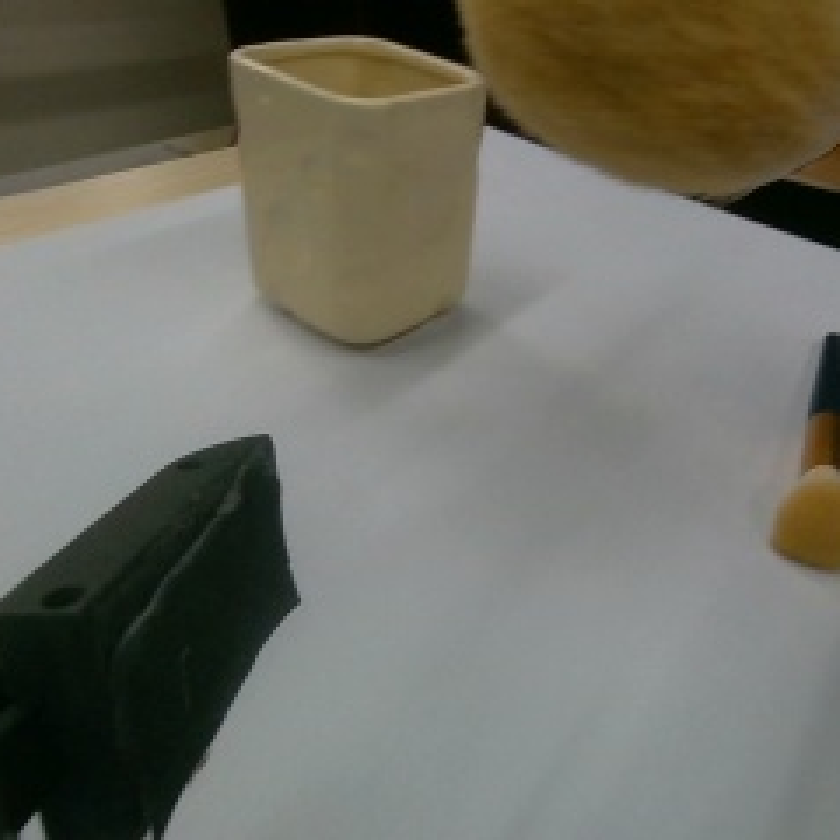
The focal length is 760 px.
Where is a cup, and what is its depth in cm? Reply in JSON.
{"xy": [358, 110], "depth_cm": 26.9}
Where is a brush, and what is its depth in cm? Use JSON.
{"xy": [817, 526], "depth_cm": 26.8}
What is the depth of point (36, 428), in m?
0.270
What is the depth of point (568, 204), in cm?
50.7
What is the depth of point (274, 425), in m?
0.290
